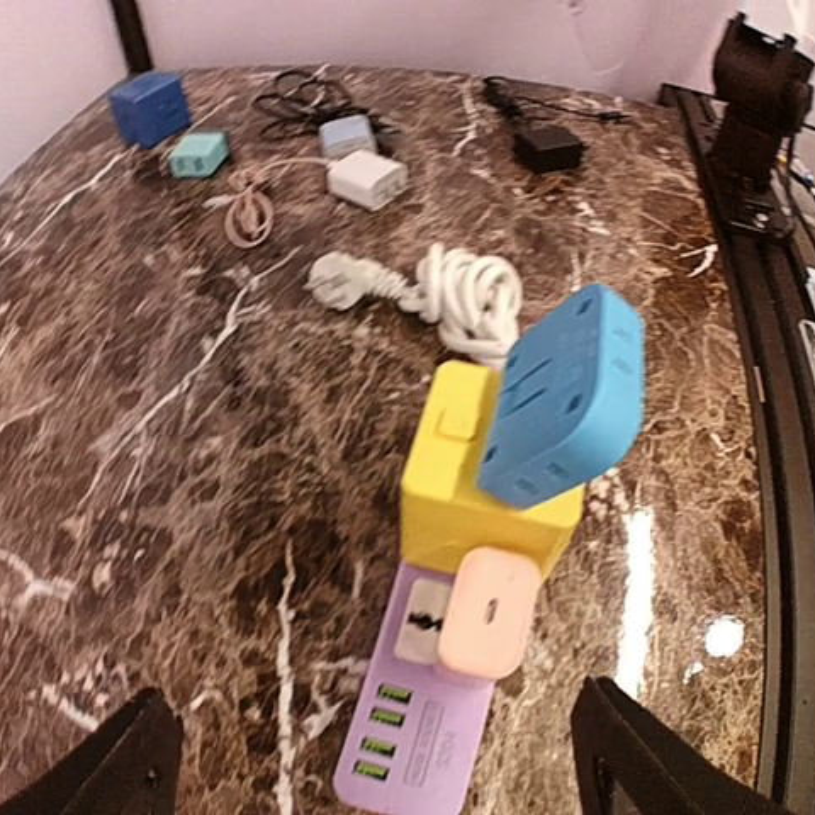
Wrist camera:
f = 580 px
Q: Suppose someone rolled the blue adapter near (x=566, y=401) directly at the purple power strip. Would it head toward the left or right of the photo?
A: left
Q: Viewing this photo on a small screen that starts at the top and scrolls down, which of the purple power strip or the pink plug comes into view last?
A: the purple power strip
Q: Suppose a toss meant for the purple power strip hit the blue adapter near (x=566, y=401) instead. Did it go wide to the left or right of the target, as seen by the camera?
A: right
